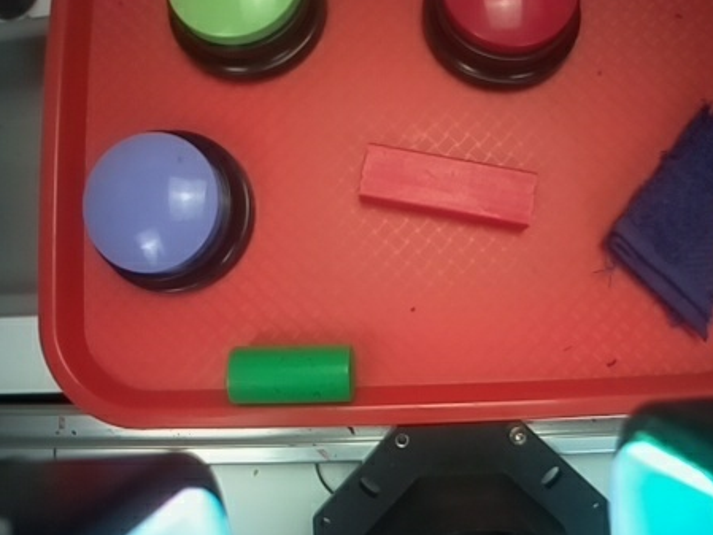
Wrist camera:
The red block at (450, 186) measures 3 centimeters across.
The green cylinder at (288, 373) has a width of 3 centimeters.
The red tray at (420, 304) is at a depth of 28 centimeters.
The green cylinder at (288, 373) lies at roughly 26 centimeters from the camera.
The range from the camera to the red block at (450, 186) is 28 centimeters.
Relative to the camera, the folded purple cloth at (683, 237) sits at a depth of 28 centimeters.
